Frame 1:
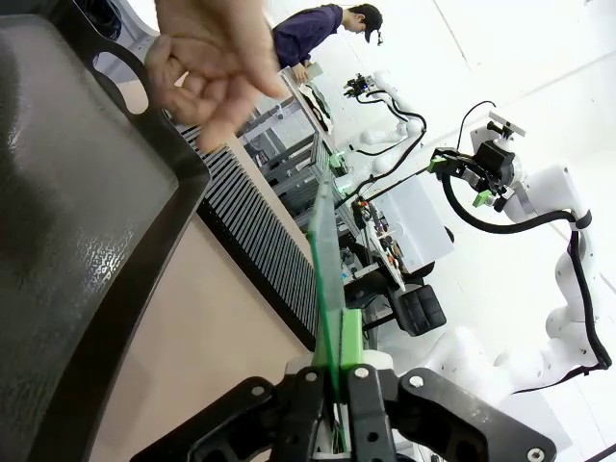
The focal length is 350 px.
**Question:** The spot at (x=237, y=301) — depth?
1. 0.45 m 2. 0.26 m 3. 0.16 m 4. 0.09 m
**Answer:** 1. 0.45 m

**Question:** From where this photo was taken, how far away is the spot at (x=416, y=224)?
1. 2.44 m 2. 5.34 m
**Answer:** 1. 2.44 m

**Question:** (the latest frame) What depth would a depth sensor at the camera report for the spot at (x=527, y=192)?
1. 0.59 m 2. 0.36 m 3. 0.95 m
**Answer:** 1. 0.59 m

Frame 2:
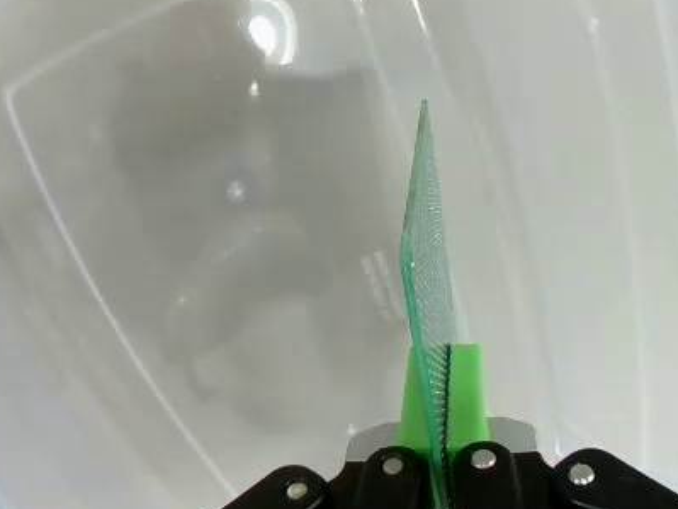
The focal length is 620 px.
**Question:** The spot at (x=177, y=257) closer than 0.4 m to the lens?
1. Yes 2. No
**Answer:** 1. Yes

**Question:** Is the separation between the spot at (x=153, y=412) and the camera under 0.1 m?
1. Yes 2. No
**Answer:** 2. No

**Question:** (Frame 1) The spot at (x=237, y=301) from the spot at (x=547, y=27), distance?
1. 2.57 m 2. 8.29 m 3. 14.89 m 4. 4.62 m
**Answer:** 4. 4.62 m

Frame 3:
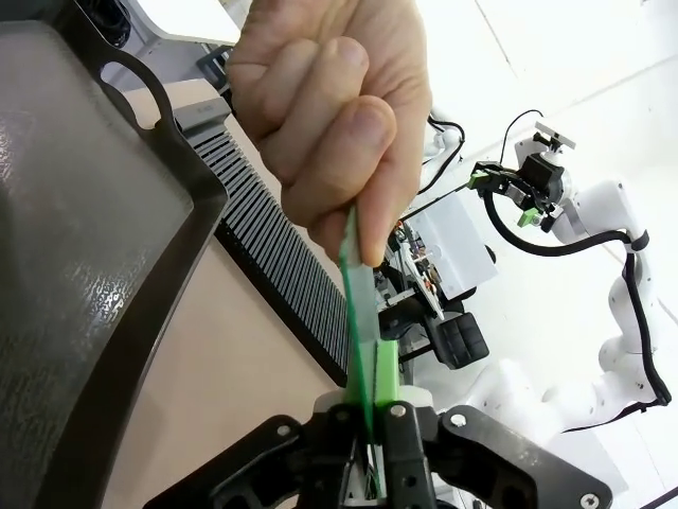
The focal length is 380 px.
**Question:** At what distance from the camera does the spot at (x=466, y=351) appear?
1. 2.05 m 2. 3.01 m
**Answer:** 2. 3.01 m

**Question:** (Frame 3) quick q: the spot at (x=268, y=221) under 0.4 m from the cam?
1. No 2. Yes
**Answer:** 1. No

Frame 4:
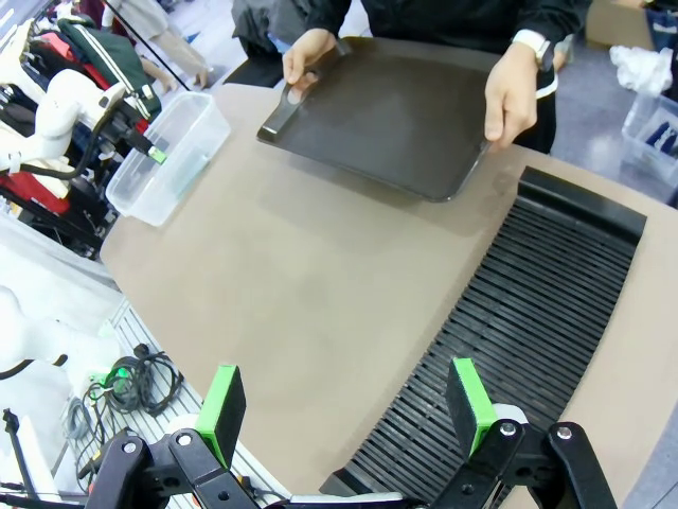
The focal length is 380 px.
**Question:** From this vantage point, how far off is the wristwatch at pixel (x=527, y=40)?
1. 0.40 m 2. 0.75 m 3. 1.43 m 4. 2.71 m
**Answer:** 1. 0.40 m

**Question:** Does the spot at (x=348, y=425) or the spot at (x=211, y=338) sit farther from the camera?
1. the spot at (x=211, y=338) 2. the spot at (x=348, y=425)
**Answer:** 1. the spot at (x=211, y=338)

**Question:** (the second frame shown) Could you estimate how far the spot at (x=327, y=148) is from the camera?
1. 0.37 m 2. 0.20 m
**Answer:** 2. 0.20 m

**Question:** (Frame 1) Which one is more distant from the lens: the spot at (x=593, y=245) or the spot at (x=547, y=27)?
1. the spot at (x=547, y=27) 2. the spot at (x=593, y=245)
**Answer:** 1. the spot at (x=547, y=27)

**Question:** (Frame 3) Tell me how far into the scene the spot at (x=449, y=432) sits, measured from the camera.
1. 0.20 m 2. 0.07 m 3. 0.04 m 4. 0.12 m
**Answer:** 4. 0.12 m

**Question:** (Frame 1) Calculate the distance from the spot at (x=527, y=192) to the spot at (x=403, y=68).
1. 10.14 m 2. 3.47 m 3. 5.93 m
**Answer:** 2. 3.47 m

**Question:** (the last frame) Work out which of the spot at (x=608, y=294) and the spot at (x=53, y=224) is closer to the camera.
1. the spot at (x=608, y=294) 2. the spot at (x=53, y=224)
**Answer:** 1. the spot at (x=608, y=294)

